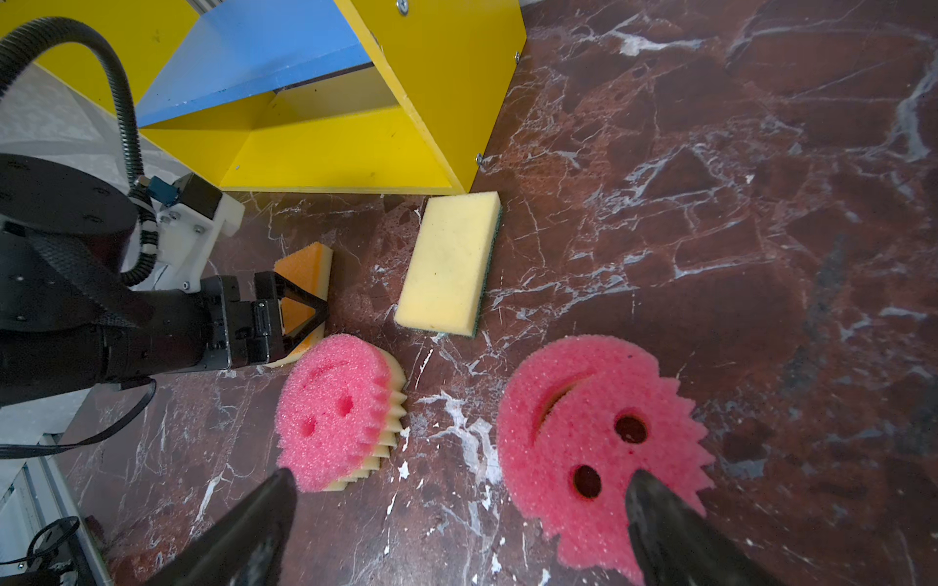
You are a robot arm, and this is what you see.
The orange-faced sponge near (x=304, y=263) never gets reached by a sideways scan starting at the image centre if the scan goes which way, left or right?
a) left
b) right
b
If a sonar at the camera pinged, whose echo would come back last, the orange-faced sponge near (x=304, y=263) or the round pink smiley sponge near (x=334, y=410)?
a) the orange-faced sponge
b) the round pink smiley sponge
a
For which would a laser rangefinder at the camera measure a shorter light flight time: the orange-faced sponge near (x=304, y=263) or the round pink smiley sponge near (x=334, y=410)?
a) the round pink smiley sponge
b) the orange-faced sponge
a
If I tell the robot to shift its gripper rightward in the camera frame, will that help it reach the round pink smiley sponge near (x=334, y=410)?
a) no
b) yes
a
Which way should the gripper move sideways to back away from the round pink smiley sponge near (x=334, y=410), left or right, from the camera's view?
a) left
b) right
b
